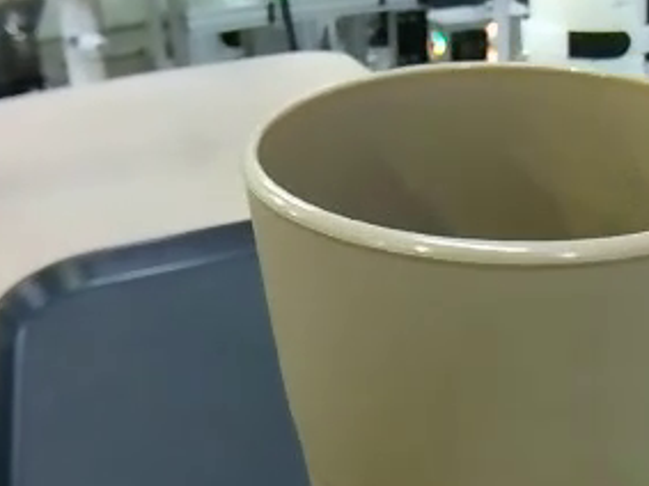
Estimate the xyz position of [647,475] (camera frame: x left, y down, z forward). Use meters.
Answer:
(-0.047, 0.034, 0.113)

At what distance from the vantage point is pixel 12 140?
0.67 m

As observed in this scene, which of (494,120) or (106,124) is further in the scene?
(106,124)

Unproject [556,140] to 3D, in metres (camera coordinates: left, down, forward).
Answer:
(-0.047, -0.021, 0.166)

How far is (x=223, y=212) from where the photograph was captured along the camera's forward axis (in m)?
0.50

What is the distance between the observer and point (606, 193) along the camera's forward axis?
16.3 centimetres

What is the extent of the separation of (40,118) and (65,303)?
36.5cm

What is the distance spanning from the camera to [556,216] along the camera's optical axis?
174 mm

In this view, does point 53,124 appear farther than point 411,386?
Yes

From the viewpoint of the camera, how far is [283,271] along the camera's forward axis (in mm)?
113

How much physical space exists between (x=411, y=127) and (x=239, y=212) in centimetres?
34.1

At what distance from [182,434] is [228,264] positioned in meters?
0.14

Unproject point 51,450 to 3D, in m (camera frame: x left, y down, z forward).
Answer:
(0.107, 0.079, 0.306)

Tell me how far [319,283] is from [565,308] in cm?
3.1

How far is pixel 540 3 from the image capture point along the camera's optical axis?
2.299 ft

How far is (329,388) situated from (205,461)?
19.6 cm

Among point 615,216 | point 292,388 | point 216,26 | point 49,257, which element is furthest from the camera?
point 216,26

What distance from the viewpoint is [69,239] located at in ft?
1.59

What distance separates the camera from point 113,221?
1.643 feet

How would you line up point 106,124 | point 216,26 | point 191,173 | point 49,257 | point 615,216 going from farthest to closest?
point 216,26, point 106,124, point 191,173, point 49,257, point 615,216

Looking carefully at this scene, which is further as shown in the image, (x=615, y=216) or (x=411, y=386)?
(x=615, y=216)

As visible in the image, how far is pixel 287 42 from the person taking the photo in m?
2.05
